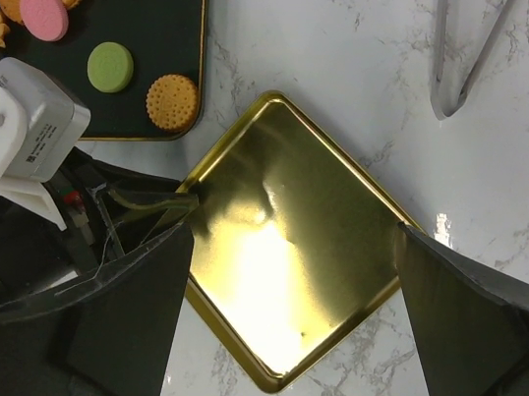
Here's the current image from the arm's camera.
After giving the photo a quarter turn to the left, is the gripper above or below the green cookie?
above

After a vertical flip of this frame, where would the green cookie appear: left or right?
left

